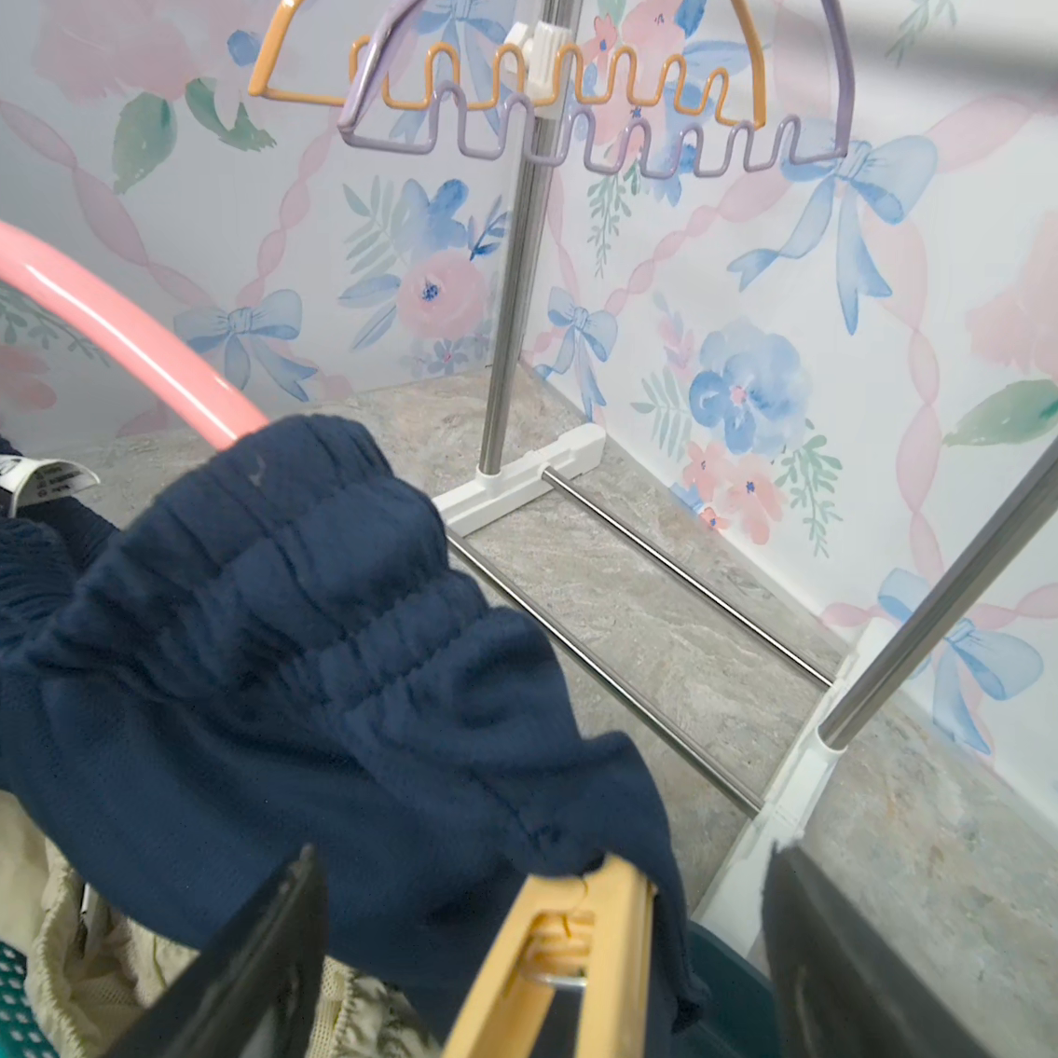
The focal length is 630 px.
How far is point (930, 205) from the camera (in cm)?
53.0
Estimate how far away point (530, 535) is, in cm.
67.5
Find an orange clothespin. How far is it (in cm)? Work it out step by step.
Position in the image: (566, 964)
Opposite edges: (483, 968), (648, 977)
Size in pixels = √((648 - 483)² + (977 - 968)²) = 165 px
Physical size ≈ 2.6 cm
Distance = focal length · physical size / size in pixels = 630 · 2.6 / 165 = 9.9 cm
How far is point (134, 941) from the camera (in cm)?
25.1
